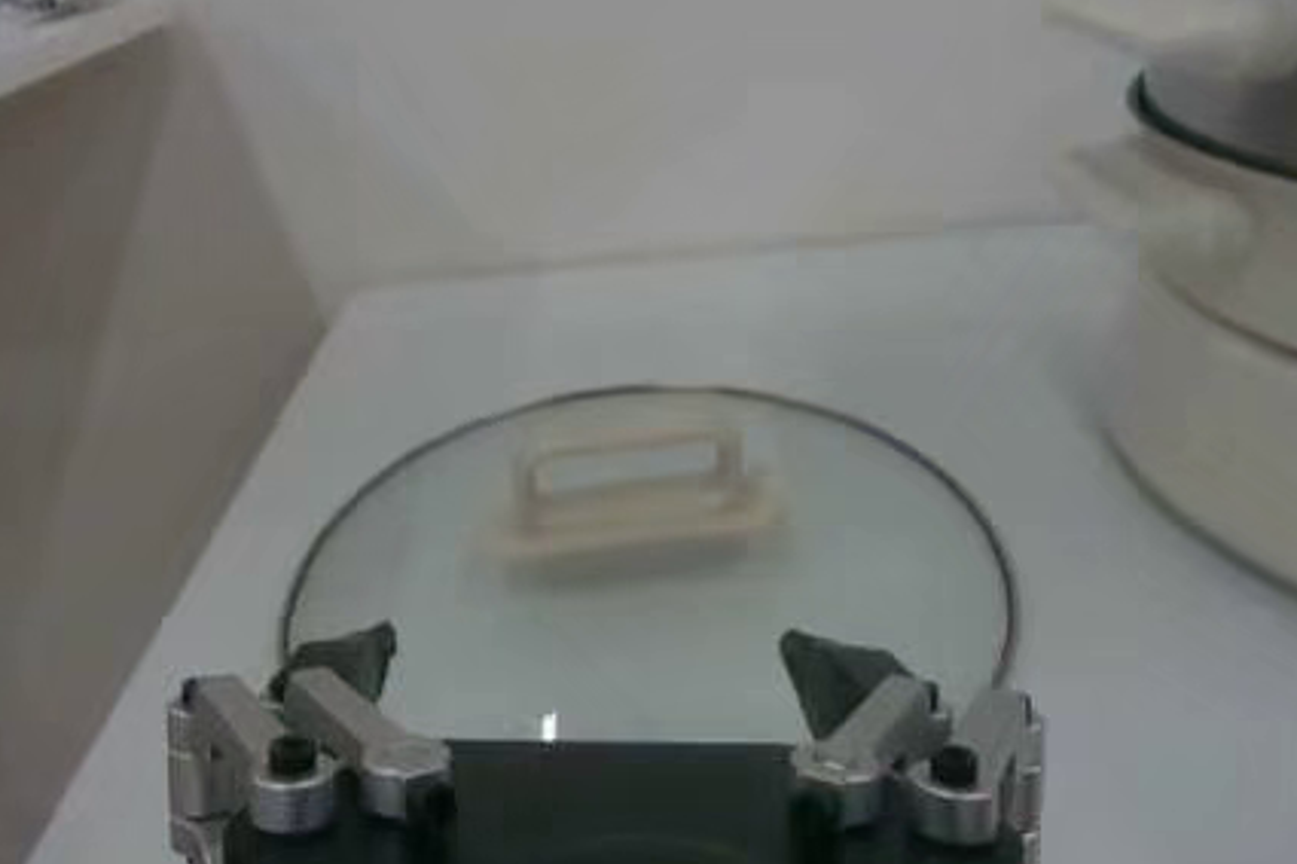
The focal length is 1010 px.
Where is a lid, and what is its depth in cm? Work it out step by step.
Pixel: (596, 548)
Edge pixels: (303, 564), (1005, 564)
Size in the image = 1005 - 303 = 702 px
Physical size ≈ 28.0 cm
Distance from the camera = focal length × physical size / size in the image = 1010 × 28.0 / 702 = 40.3 cm
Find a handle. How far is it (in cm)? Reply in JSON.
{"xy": [1234, 32], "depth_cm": 28.4}
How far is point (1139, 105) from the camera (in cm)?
36.3
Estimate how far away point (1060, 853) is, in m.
0.28
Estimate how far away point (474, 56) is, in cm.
61.5
